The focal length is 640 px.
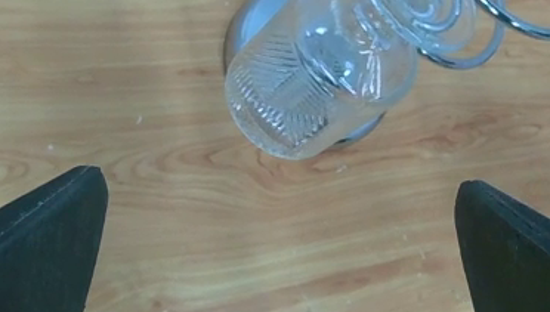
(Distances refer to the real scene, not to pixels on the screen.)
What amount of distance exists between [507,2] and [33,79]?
18.48 inches

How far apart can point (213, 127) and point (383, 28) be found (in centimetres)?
23.6

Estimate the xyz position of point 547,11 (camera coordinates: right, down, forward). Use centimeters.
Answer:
(29.1, -15.5, 66.7)

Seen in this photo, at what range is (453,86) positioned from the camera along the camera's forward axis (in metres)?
0.59

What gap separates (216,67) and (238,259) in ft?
0.48

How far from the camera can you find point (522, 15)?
2.132 feet

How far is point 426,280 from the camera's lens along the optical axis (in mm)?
520

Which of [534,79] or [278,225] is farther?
[534,79]

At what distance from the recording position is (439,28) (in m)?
0.25

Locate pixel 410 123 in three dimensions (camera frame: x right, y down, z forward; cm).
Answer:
(11.8, -2.9, 55.5)

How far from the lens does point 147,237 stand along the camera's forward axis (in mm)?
441

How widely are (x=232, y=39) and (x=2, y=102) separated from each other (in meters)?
0.17

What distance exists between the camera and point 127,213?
0.44m

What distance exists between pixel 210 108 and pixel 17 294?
38.5 centimetres

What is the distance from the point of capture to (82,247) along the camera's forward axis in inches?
5.34

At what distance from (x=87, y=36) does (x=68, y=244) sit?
0.36 meters

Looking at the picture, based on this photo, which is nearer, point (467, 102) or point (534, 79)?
point (467, 102)

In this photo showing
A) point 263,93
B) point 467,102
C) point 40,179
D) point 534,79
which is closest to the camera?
point 263,93

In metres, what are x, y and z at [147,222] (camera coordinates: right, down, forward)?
(-0.088, 0.045, 0.443)

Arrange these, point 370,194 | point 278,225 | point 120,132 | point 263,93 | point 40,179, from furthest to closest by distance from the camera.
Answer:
point 370,194
point 278,225
point 120,132
point 40,179
point 263,93

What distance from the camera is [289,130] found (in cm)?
29.9

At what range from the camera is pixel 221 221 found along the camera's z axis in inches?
18.30

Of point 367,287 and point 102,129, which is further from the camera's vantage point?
point 367,287
